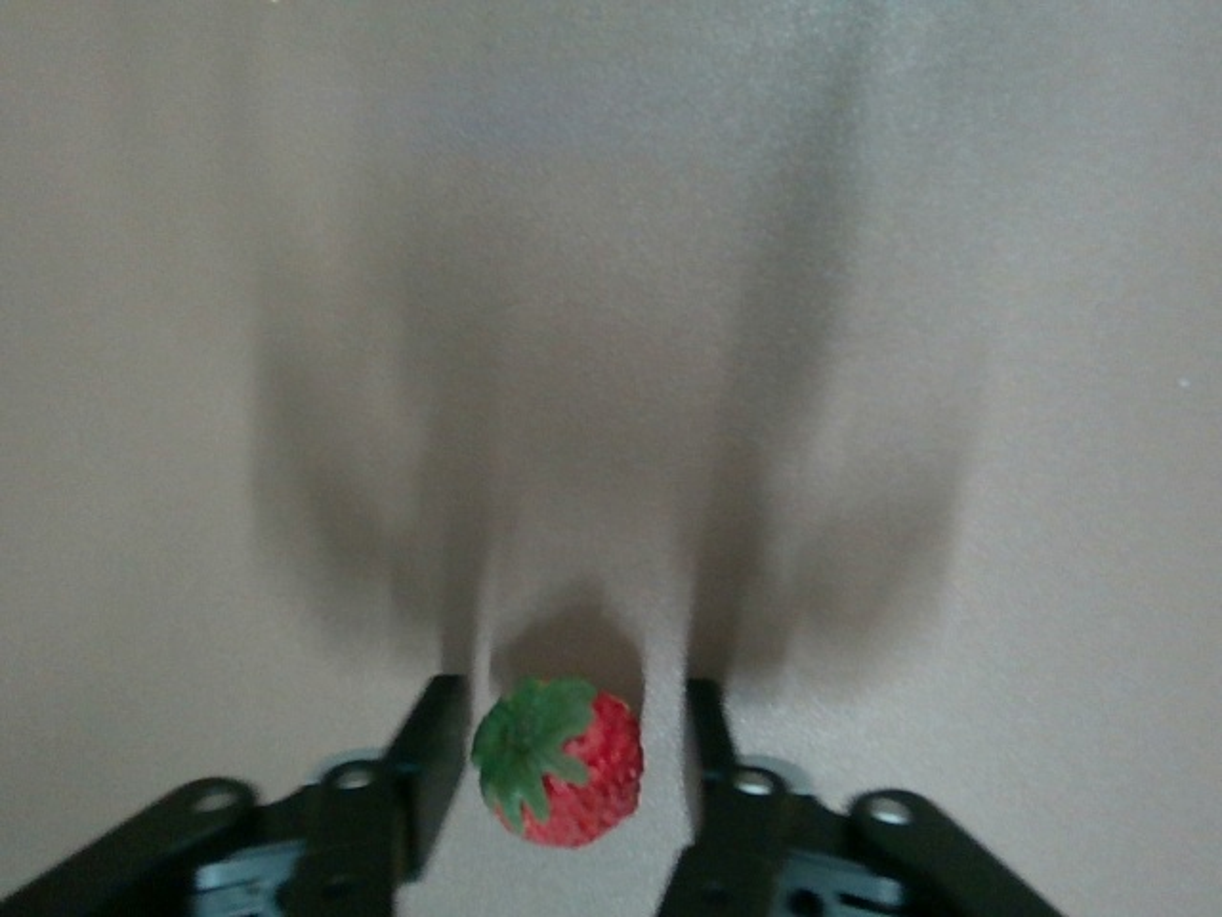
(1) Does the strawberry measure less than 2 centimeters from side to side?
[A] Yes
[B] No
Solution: [B] No
